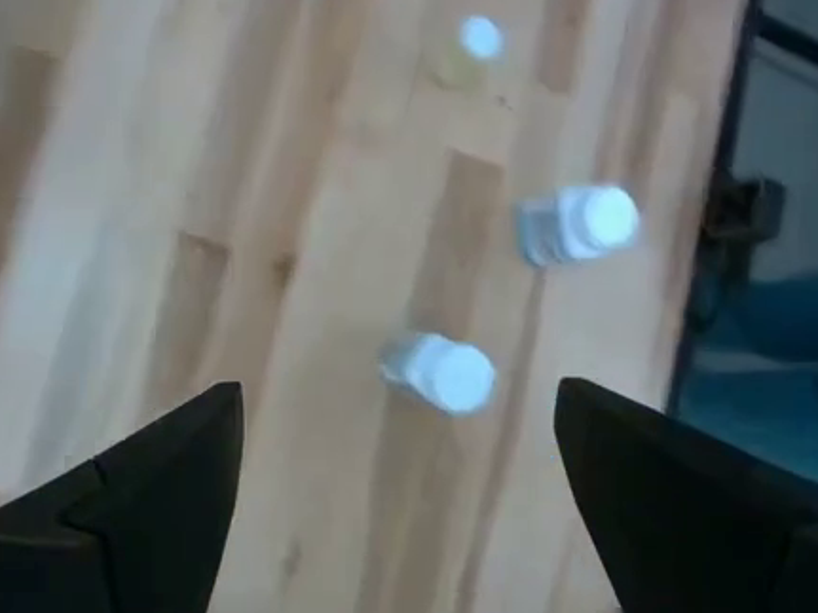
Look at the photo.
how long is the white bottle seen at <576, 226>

About 8.7 cm

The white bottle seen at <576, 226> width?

About 4.7 cm

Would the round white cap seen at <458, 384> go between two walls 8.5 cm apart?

Yes

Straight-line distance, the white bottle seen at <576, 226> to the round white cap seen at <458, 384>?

About 13.6 cm

